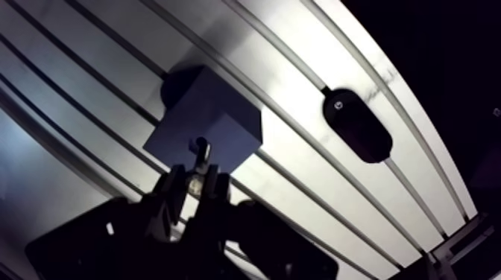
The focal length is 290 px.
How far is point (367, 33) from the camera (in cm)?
24.9
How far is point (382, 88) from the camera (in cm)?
28.2
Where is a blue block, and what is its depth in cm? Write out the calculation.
Pixel: (211, 114)
Edge pixels: (167, 110), (262, 139)
Apparent size = sqrt((262 - 167)^2 + (139 - 110)^2) = 99 px
Actual size ≈ 8.0 cm
Depth = focal length * actual size / apparent size = 290 * 8.0 / 99 = 23.4 cm
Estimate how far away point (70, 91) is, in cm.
28.3
